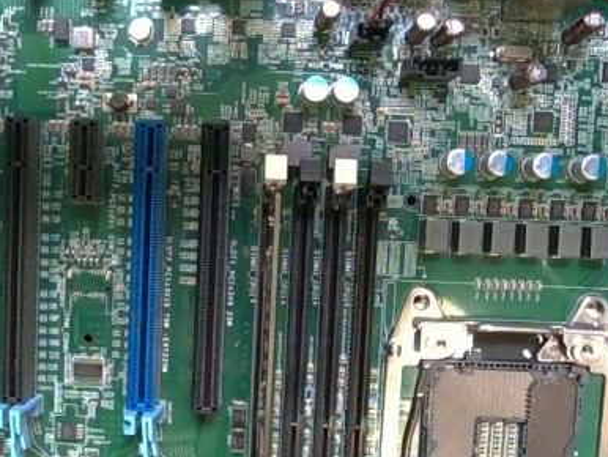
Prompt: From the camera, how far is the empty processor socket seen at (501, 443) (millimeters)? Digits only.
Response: 209

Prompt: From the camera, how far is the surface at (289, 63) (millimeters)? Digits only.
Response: 202

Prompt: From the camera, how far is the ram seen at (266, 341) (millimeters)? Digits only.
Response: 200

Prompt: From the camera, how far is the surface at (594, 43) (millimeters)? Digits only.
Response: 212

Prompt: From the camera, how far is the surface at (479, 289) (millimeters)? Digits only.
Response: 209

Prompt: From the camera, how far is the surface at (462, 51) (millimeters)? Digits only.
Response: 208

